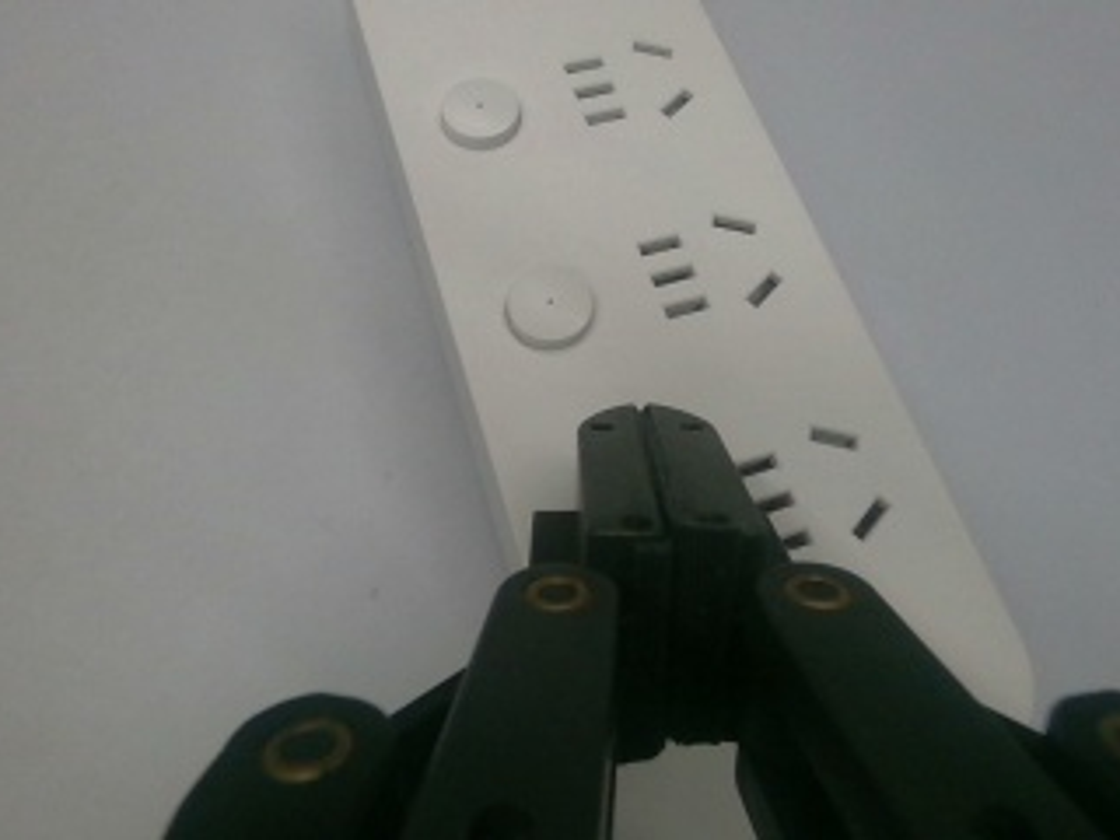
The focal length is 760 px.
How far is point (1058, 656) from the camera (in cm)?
14.3
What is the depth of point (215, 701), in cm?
13.1
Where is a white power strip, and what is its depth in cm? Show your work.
Pixel: (635, 281)
Endpoints: (483, 464), (840, 285)
Apparent span = √((840 − 483)² + (464 − 285)²) = 399 px
Physical span ≈ 6.8 cm
Distance = focal length × physical span ÷ apparent span = 760 × 6.8 ÷ 399 = 13.0 cm
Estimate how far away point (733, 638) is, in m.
0.075
